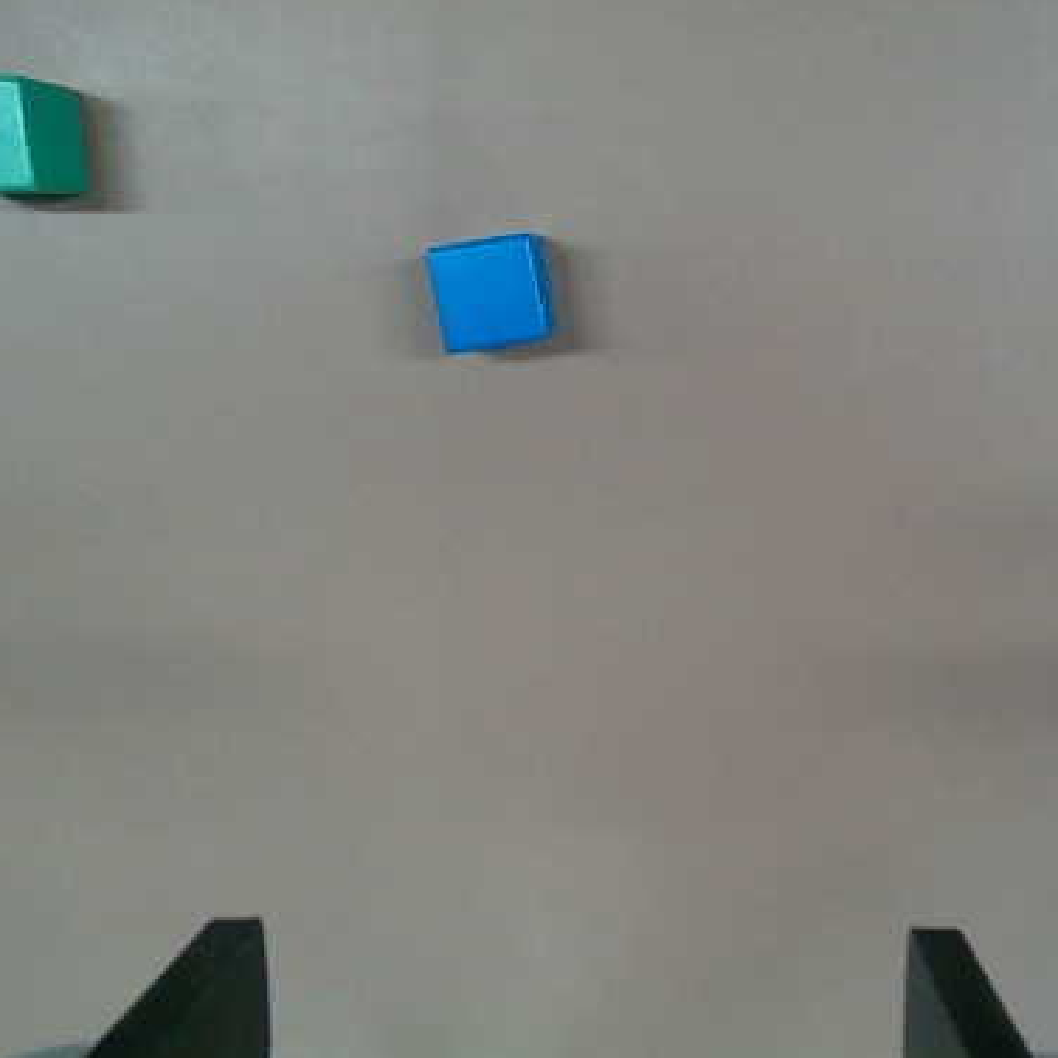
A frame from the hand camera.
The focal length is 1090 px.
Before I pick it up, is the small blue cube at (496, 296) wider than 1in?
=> Yes
